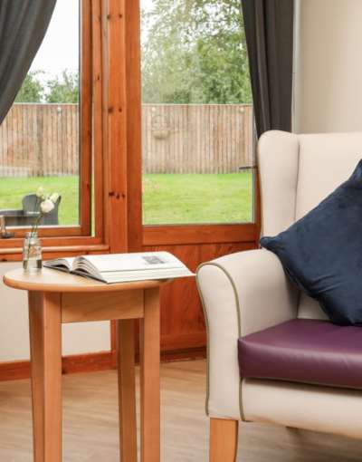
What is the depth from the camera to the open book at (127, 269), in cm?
198.8
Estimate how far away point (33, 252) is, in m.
2.11
